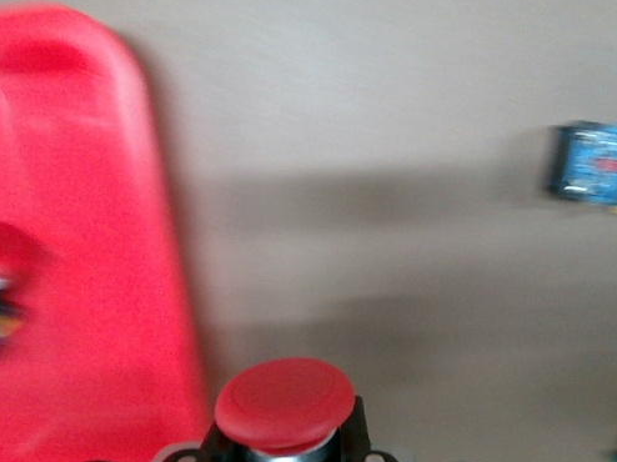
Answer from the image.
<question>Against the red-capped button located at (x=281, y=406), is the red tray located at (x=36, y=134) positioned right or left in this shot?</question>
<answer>Left</answer>
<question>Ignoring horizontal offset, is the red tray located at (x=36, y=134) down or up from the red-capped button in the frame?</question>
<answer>Up</answer>
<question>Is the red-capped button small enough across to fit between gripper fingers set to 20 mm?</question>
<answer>No</answer>
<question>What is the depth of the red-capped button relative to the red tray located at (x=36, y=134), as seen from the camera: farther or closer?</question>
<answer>Closer</answer>
